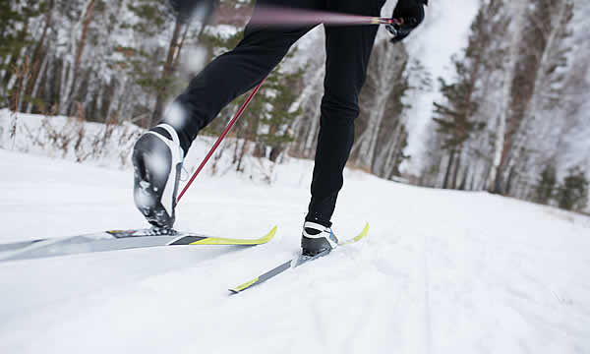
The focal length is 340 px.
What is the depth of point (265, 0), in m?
1.465
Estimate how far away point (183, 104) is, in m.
1.269
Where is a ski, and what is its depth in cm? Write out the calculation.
Pixel: (293, 264)
Opposite edges: (230, 291), (368, 231)
Size in pixels = sqrt((368 - 230)**2 + (291 - 231)**2) = 150 px
Actual size ~ 65.3 cm
Distance from the camera = focal length * actual size / size in pixels = 340 * 65.3 / 150 = 148.0 cm
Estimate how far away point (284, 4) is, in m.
1.472
